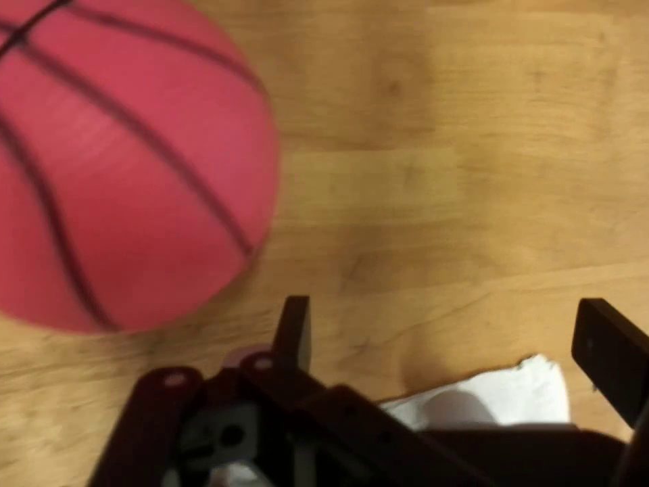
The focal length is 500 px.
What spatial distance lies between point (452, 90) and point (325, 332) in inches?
5.93

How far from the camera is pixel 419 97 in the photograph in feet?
0.89

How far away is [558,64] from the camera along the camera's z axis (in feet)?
0.95

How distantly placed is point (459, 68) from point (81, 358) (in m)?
0.24

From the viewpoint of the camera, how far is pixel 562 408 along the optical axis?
11.58 inches

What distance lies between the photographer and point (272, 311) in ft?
0.84

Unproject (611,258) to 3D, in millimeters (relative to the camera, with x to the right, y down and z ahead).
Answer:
(180, 9, 301)

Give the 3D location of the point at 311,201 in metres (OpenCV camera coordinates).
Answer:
(-0.006, -0.022, 0.258)

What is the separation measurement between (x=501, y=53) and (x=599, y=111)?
7.4 centimetres

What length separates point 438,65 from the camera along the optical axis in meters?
0.27

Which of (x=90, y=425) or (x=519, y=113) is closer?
(x=90, y=425)

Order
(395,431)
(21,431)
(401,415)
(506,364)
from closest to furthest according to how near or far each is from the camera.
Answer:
(395,431)
(21,431)
(401,415)
(506,364)

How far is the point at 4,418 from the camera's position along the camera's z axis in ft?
0.75

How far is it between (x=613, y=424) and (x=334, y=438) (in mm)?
300

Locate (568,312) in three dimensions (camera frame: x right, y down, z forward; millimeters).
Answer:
(150, 42, 296)

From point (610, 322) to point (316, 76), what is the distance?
0.18m

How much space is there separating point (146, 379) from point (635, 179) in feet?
1.03

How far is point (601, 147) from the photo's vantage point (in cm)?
29.7

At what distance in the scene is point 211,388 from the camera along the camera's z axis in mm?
115

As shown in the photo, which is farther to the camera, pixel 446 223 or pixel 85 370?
pixel 446 223

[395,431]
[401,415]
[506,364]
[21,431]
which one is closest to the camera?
[395,431]

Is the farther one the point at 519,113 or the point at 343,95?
the point at 519,113

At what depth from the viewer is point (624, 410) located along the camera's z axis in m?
0.13
